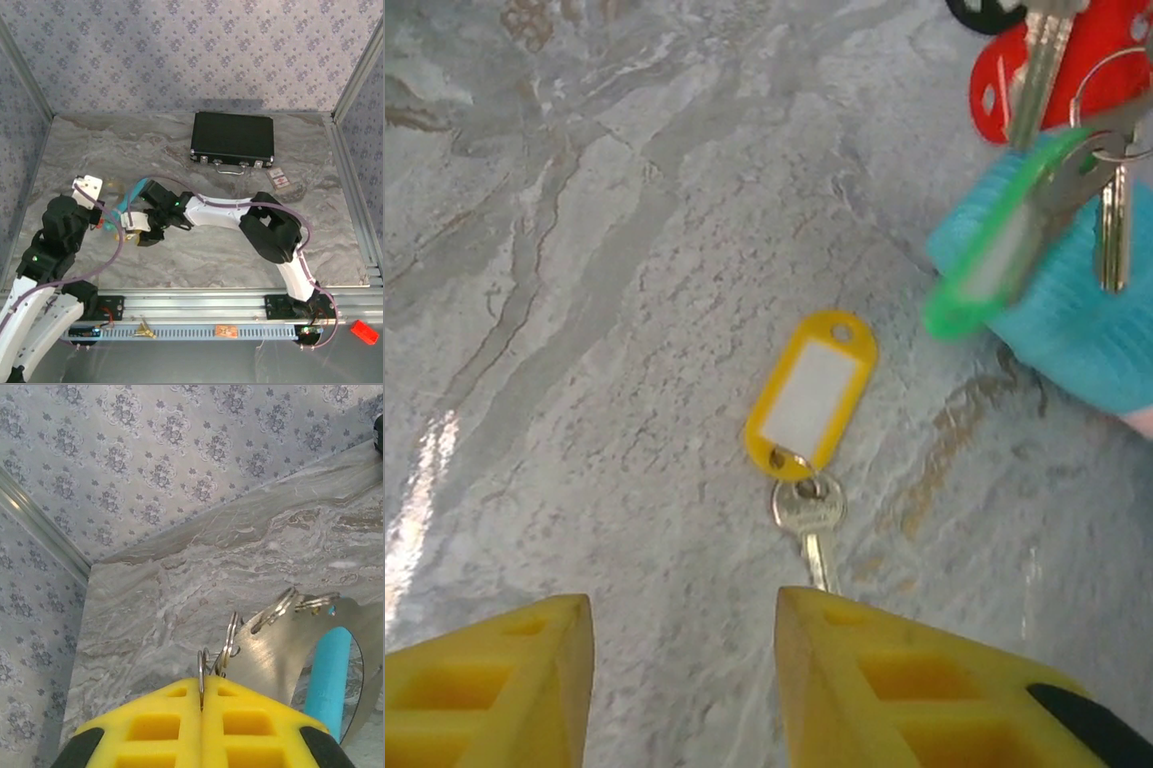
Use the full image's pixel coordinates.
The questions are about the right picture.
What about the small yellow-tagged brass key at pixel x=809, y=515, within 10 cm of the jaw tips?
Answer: yes
